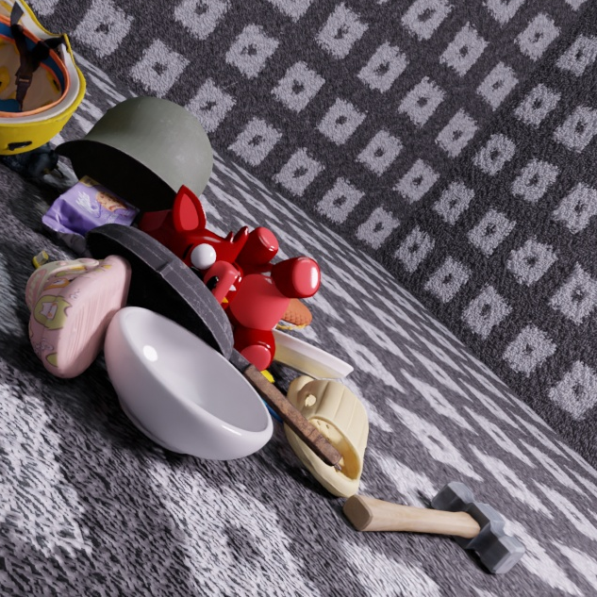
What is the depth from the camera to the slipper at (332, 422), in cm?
101.9
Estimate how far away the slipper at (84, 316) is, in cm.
78.7
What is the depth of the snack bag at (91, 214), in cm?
111.3
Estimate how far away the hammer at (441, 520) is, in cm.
101.2
